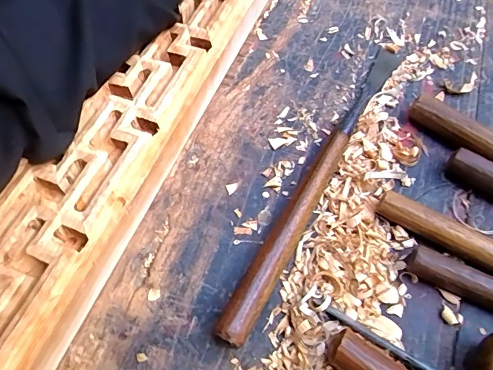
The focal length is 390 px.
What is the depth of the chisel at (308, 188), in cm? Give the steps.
Opposite edges: (387, 50), (226, 340)
Real size ~ 21.6 cm
Size in the image = sqrt((387 - 226)**2 + (340 - 50)**2) = 332 px
Distance from the camera = focal length * real size / size in the image = 390 * 21.6 / 332 = 25.4 cm
